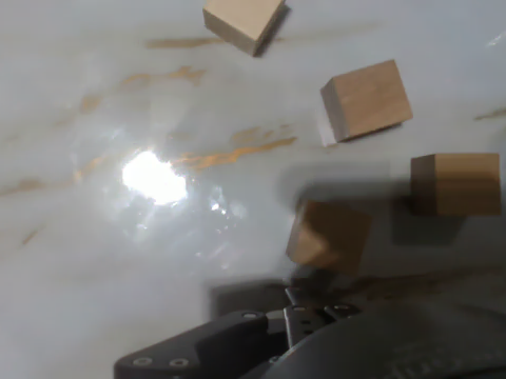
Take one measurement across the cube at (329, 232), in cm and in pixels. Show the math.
Actual size: about 3.0 cm
Edge pixels: (321, 268), (337, 204)
Size in the image = sqrt((337 - 321)^2 + (268 - 204)^2) = 66 px
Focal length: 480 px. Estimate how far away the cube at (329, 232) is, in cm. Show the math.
Distance = focal length * actual size / size in the image = 480 * 3.0 / 66 = 21.8 cm
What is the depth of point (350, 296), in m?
0.249
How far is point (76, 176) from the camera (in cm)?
25.1
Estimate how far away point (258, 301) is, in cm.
25.0
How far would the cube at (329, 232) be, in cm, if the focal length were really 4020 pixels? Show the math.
Distance = focal length * actual size / size in the image = 4020 * 3.0 / 66 = 182.7 cm
